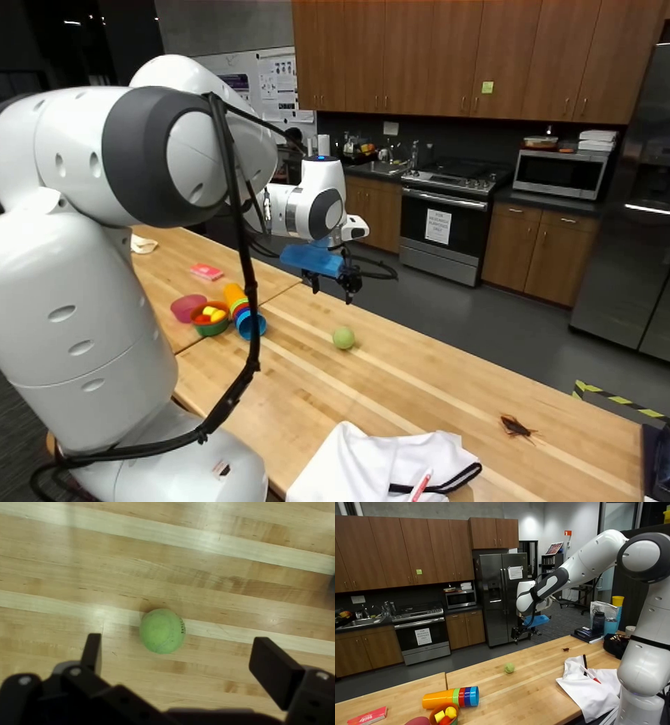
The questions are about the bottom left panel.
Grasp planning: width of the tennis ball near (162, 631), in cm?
6.4 cm
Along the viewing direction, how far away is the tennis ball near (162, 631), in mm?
Maybe 364 mm.
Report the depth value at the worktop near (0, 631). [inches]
About 16.4 in.
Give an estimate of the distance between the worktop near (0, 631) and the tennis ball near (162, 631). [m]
roughly 0.245 m
